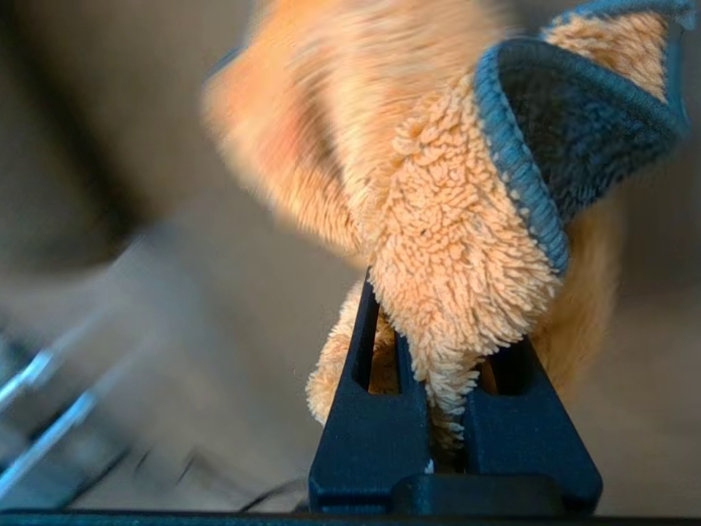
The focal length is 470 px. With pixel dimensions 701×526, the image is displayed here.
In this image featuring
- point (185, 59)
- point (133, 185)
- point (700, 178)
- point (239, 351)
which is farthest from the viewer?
point (239, 351)

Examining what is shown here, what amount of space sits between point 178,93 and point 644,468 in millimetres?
317

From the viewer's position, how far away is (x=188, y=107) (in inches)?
9.48

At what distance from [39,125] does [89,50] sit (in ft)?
0.20

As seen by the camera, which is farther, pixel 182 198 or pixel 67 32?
pixel 182 198

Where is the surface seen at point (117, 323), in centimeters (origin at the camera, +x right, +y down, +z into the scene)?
(-26.6, 6.9, 55.7)

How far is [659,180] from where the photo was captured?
141 mm

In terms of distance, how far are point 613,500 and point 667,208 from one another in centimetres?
23.3

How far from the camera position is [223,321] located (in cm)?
39.7

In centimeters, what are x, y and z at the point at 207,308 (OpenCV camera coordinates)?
(-11.7, 3.8, 39.6)

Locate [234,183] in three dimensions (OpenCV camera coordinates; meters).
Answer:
(-0.064, -0.044, 0.265)

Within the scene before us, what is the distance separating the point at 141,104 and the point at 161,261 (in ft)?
0.50

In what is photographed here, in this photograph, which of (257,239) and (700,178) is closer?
(700,178)

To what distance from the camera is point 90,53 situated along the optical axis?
251 mm

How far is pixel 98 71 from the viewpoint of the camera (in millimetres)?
258

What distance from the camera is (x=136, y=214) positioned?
35.0cm

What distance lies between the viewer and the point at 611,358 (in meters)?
0.20

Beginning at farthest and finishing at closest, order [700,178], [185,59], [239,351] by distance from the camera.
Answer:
[239,351] → [185,59] → [700,178]

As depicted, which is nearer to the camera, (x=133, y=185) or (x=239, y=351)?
(x=133, y=185)

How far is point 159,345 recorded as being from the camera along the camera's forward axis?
20.83 inches

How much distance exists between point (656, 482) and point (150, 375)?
0.61 metres

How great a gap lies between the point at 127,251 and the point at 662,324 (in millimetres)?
385

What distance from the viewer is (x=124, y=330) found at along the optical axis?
56.3 cm
